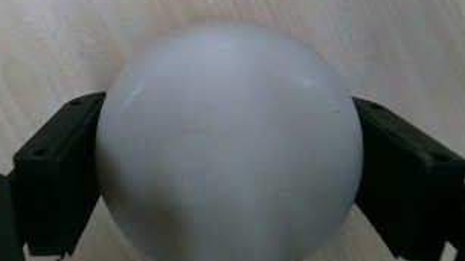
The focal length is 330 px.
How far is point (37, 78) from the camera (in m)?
0.112
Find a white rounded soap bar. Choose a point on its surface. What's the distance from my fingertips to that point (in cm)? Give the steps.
Where the fingertips would meet: pixel (213, 107), depth ≈ 11.2 cm
White rounded soap bar: pixel (229, 151), depth ≈ 6.9 cm
Ahead = object depth - fingertip depth = 6.9 - 11.2 = -4.3 cm
Right of the fingertips ≈ 0.0 cm
Down from the fingertips ≈ 0.7 cm
Straight-line distance = √(ahead² + right² + down²) = √((-4.3)² + 0.0² + 0.7²) = 4.4 cm
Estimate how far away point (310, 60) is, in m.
0.072
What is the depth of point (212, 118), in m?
0.068
